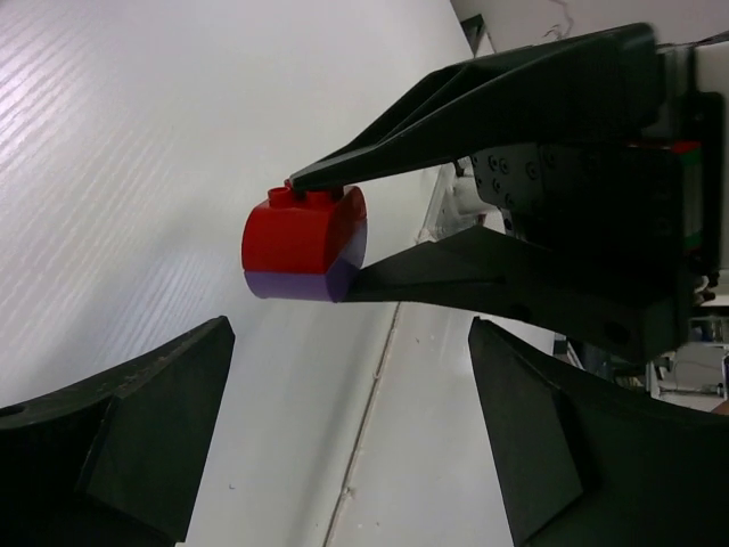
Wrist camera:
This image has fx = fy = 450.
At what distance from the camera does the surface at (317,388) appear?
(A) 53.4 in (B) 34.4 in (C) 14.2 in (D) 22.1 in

C

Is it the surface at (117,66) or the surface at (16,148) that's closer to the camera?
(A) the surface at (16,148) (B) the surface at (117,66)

A

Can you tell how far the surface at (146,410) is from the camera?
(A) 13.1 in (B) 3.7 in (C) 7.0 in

B

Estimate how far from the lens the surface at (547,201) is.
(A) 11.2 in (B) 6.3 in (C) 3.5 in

B

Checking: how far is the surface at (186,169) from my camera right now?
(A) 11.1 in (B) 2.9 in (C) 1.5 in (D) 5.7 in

A

